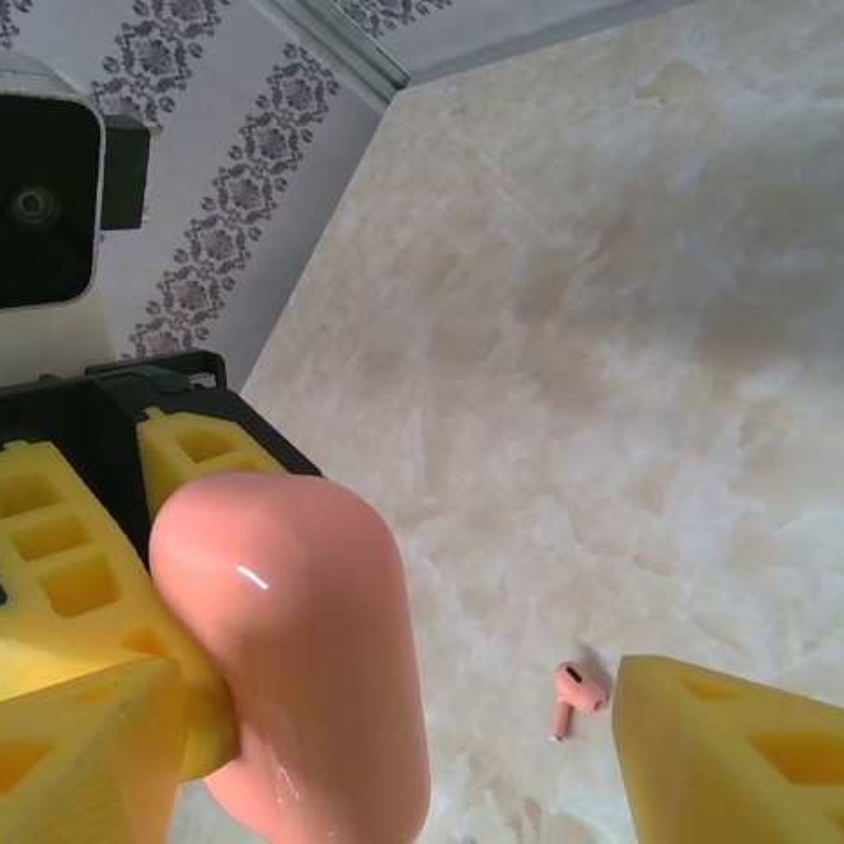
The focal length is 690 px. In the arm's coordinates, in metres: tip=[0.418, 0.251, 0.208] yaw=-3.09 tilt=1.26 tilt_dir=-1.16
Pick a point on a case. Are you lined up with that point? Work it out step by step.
Case: at (303, 651)
Spot straight below the gripper: (404, 690)
Gap right in the image ≈ -0.001 m
Gap up in the image ≈ 0.001 m
Image right, in the arm's axes = (cos(yaw), sin(yaw)) = (cos(-3.09), sin(-3.09)) = (-0.999, -0.052)
Image up, in the arm's axes = (-sin(yaw), cos(yaw)) = (0.052, -0.999)
Move = gap right × image right + gap up × image up = -0.001 × (-0.999, -0.052) + 0.001 × (0.052, -0.999) = (0.001, -0.001) m
New position = tip + move = (0.418, 0.251) + (0.001, -0.001) = (0.419, 0.250) m
Distance to move = √(0.001² + (-0.001)²) = 0.001 m
Lined up (within 0.02 m)? 0.001 < 0.02, so yes
